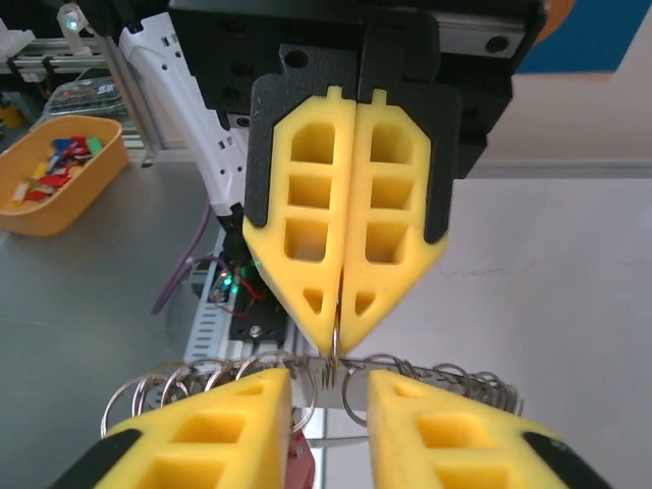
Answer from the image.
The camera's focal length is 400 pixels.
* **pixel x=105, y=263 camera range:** 57.6 centimeters
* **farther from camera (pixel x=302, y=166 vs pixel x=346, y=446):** pixel x=346, y=446
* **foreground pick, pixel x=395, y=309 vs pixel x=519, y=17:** pixel x=519, y=17
